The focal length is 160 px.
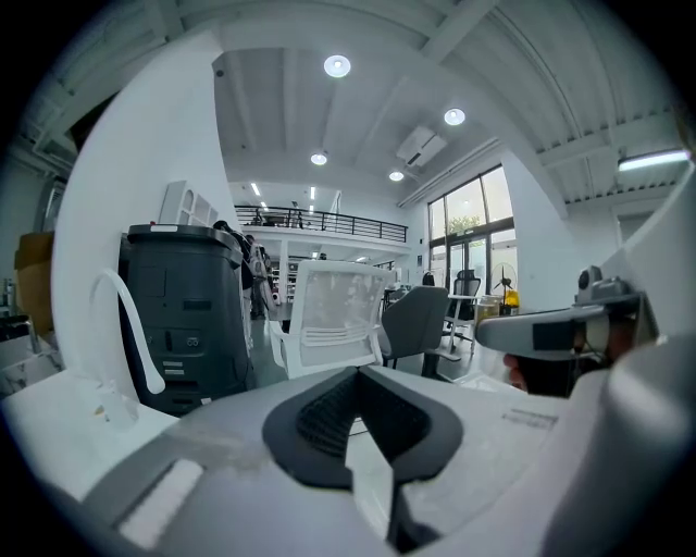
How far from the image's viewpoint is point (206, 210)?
5.569ft

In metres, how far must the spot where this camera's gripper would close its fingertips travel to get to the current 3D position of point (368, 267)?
0.583

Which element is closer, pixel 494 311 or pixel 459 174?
pixel 494 311

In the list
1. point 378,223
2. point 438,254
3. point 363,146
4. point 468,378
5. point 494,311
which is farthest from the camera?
point 378,223

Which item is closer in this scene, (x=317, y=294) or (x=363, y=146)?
(x=317, y=294)

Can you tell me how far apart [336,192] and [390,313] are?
6.185 metres

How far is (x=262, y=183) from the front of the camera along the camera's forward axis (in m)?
4.790

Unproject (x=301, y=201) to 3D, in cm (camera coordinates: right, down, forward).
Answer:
(-197.3, -316.1, 585.7)

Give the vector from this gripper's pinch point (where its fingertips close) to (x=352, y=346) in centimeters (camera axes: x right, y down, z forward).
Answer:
(-0.6, 25.7, 66.0)

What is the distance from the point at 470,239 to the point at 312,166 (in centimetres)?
568.7

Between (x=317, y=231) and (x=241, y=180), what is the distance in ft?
10.598

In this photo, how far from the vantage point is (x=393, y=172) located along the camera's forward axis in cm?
478.8

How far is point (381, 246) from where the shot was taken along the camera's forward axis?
5.882 meters

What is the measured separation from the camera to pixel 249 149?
13.258ft

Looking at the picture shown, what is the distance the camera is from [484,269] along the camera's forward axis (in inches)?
150.02

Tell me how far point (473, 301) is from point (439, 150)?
4.712m

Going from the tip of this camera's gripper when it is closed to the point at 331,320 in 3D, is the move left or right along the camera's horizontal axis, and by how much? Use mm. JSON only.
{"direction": "left", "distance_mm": 102}

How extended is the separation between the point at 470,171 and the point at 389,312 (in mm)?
5487

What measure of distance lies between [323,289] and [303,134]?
230.19 inches

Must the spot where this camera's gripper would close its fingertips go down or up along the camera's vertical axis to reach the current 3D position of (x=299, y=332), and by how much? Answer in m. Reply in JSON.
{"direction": "down", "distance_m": 0.151}

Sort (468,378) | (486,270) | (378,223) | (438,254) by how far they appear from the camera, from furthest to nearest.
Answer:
(378,223), (438,254), (486,270), (468,378)

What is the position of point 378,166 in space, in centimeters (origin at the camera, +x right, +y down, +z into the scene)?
(94.8, -417.1, 514.5)

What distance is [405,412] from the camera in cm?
6.2

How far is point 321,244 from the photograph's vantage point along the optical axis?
18.025 ft

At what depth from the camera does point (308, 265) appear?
0.572 m

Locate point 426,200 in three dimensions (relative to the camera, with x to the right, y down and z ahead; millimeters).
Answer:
(2799, -3107, 5513)

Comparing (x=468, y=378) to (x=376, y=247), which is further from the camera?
(x=376, y=247)
